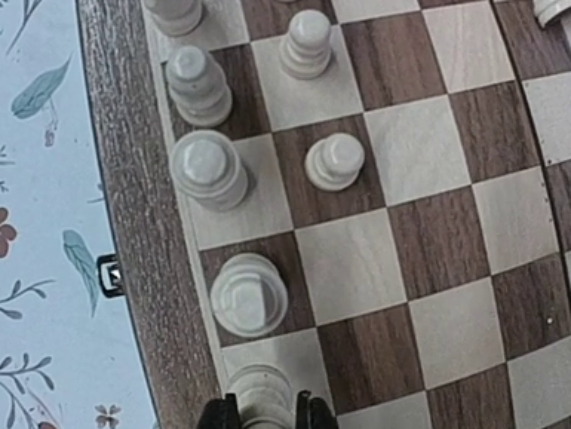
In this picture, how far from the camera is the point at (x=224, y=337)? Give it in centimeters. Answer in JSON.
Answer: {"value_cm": 15.1}
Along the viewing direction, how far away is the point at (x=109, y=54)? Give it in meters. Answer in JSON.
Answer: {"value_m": 0.153}
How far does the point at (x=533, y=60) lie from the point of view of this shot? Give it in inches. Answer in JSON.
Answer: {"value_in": 6.3}
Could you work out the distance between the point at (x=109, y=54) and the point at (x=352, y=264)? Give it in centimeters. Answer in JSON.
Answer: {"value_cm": 10.3}
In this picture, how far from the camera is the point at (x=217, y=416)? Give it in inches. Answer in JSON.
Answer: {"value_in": 3.3}
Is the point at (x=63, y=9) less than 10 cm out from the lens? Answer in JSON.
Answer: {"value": false}
